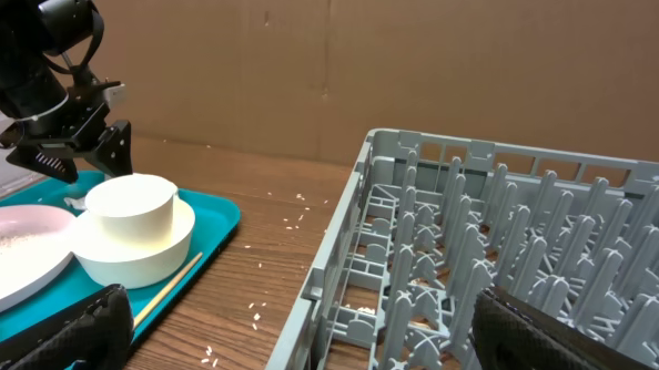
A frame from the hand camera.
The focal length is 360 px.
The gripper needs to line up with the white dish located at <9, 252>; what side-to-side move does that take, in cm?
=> 31.0cm to the left
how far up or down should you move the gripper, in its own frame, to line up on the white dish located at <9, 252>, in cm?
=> 16.1cm down
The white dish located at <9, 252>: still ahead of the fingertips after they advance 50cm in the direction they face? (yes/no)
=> no
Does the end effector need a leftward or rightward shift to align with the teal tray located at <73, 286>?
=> left
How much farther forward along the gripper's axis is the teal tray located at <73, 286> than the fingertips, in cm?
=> 19.5cm
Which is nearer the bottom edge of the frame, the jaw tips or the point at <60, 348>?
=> the point at <60, 348>
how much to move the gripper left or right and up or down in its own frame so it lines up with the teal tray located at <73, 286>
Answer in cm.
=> 22.1cm to the left, then 17.1cm down
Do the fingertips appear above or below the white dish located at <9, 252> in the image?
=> below
